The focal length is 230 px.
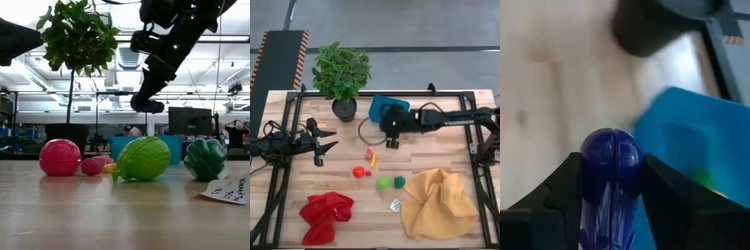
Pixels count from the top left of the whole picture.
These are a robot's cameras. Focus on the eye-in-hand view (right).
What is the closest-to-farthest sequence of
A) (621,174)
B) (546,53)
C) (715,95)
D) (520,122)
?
(621,174)
(520,122)
(546,53)
(715,95)

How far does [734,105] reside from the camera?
25.6 cm

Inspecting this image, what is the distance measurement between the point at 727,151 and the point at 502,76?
0.271m

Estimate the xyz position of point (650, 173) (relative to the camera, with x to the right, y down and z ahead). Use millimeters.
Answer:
(10, 19, 92)

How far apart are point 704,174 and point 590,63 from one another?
0.621ft

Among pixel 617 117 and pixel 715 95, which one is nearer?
pixel 617 117

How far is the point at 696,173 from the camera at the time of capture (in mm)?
284

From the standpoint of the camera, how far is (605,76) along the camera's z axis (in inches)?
10.85

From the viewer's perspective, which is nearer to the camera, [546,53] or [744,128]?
[546,53]

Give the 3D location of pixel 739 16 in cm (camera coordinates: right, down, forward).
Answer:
(90.1, -86.8, 192.6)

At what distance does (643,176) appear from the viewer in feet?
0.323

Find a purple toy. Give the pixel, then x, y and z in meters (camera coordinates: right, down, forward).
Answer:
(610, 166), at (-0.006, 0.017, 0.094)

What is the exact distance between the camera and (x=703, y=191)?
7.2 cm

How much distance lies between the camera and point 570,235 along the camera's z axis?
0.235ft

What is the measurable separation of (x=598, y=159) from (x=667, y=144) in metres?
0.202

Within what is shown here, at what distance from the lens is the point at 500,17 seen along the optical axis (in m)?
0.239

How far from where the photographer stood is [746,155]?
26.6 centimetres

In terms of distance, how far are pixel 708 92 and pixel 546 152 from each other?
0.242 metres
